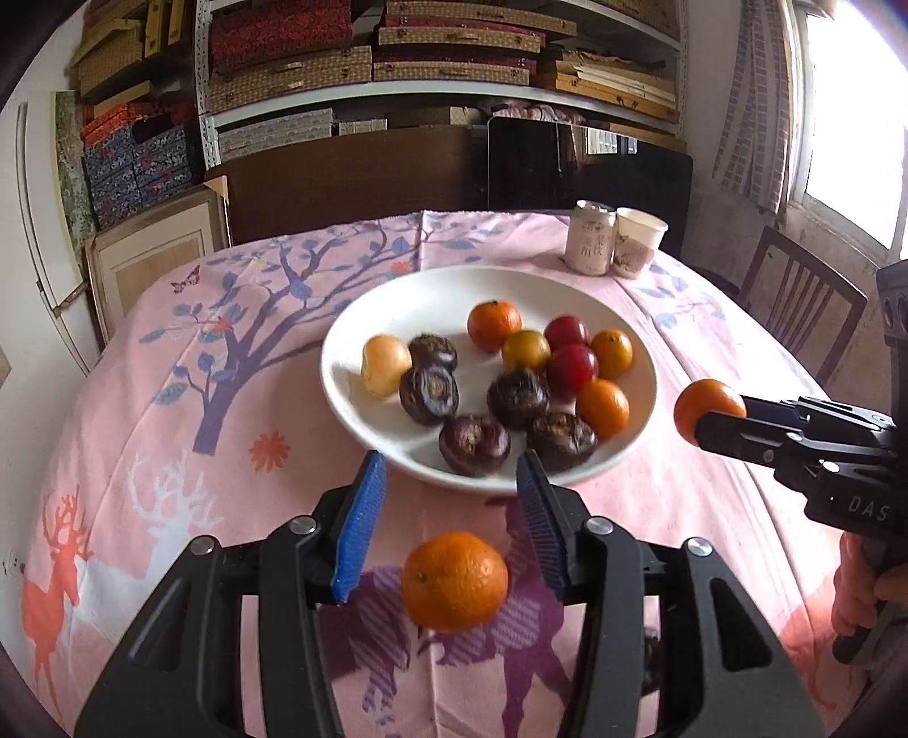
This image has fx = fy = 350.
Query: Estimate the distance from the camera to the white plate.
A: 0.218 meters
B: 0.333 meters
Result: B
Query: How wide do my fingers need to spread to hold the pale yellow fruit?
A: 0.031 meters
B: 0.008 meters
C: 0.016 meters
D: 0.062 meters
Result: A
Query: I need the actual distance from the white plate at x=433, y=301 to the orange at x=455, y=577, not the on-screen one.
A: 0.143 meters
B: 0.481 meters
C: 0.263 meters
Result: C
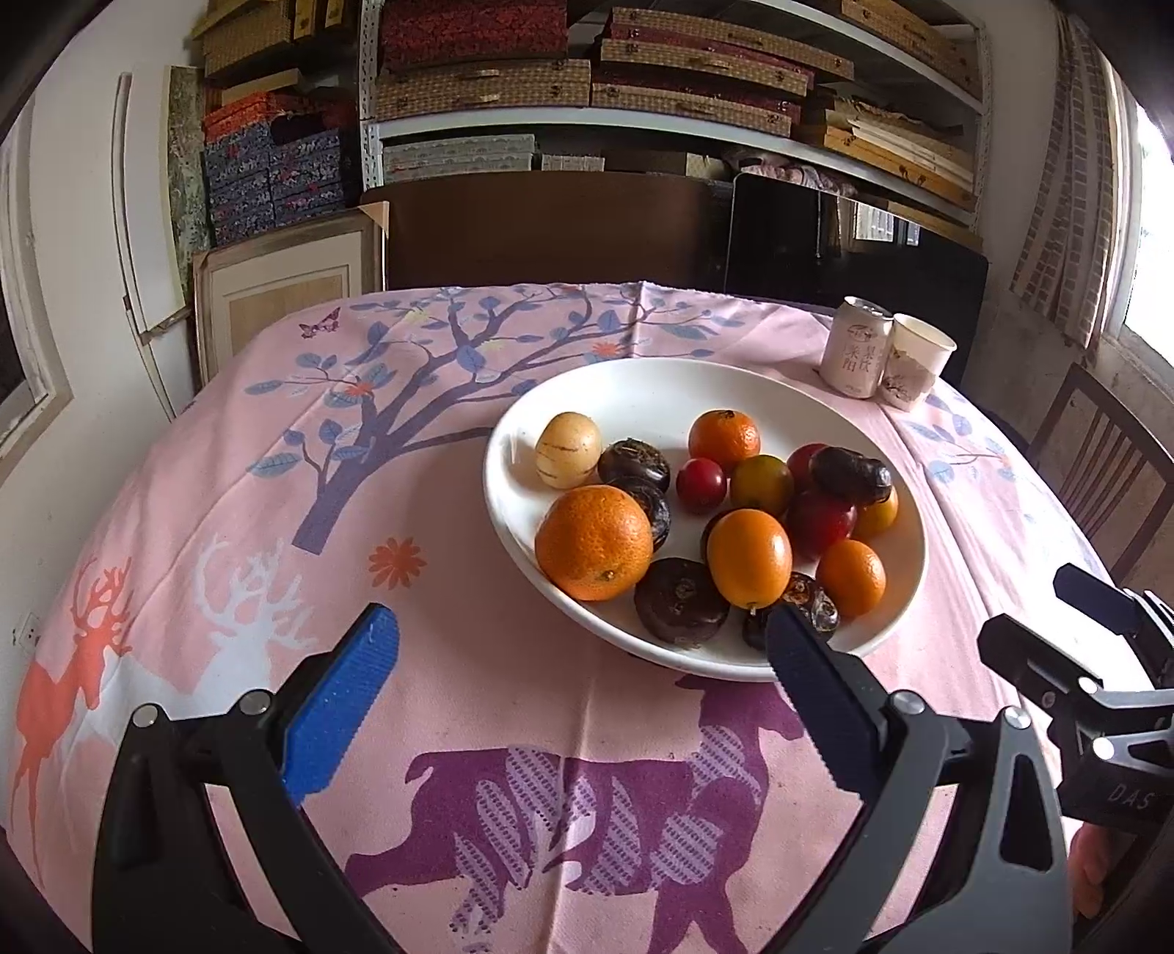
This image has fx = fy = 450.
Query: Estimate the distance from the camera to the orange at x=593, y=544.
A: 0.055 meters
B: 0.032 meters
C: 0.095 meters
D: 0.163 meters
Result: D
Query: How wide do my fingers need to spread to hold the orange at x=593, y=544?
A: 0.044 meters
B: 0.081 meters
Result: A
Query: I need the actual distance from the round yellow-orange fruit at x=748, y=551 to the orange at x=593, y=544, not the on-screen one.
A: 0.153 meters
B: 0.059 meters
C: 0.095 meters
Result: B
